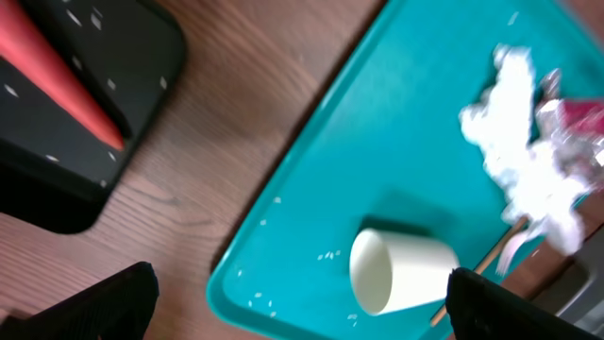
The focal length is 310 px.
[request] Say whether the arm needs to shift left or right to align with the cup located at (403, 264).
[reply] right
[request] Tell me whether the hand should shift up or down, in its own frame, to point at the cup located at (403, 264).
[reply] down
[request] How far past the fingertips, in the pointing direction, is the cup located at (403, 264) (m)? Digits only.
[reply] 0.129
